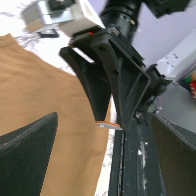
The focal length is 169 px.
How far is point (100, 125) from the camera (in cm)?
24.0
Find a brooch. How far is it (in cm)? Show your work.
Position in the image: (109, 125)
Opposite edges: (96, 122), (121, 127)
Apparent span = sqrt((121 - 96)^2 + (127 - 122)^2) = 25 px
Real span: about 3.7 cm
Depth = focal length * real span / apparent span = 169 * 3.7 / 25 = 25.0 cm
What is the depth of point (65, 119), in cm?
40.2
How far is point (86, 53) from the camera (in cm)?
22.4
